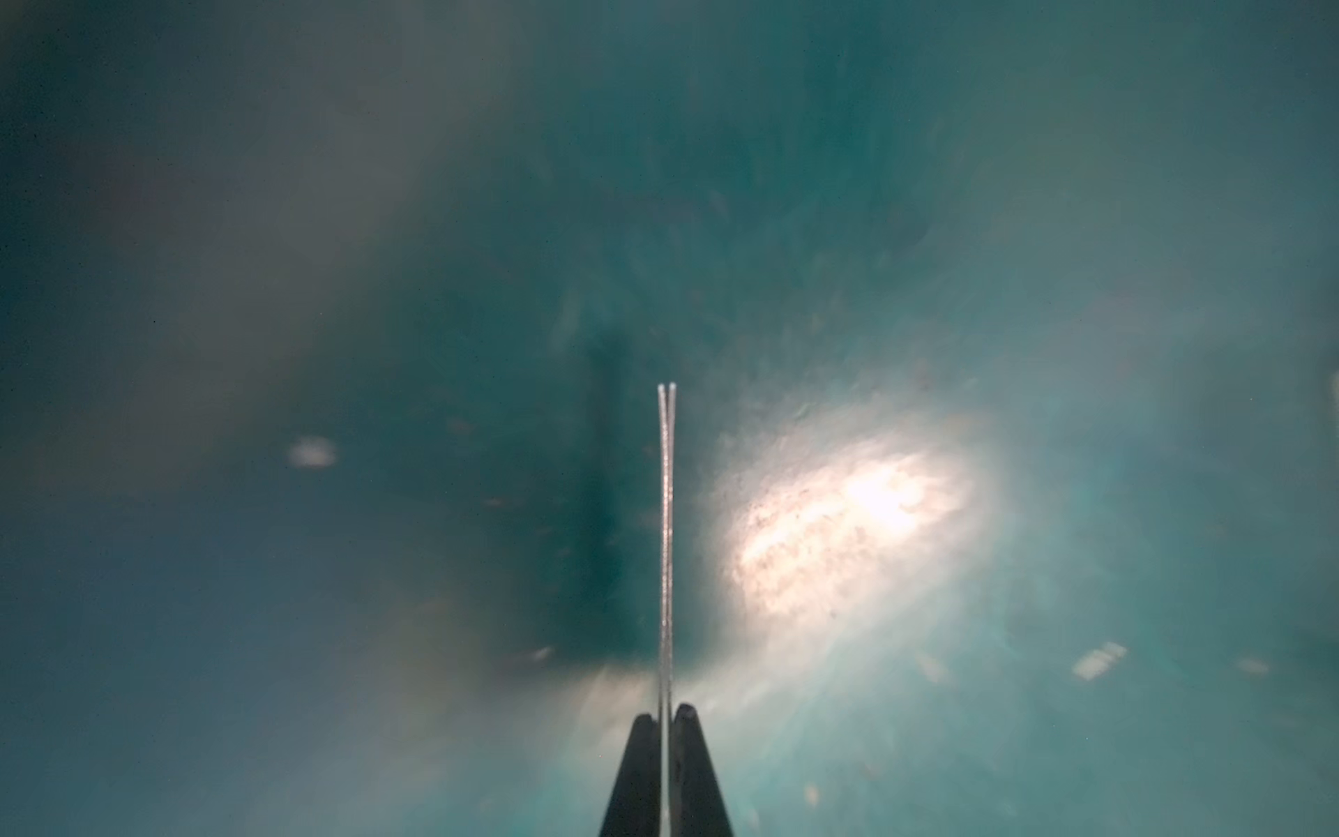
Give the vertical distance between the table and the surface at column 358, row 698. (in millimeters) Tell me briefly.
It's 0 mm up.
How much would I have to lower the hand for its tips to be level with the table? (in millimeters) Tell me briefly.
The tips are 21 mm up.
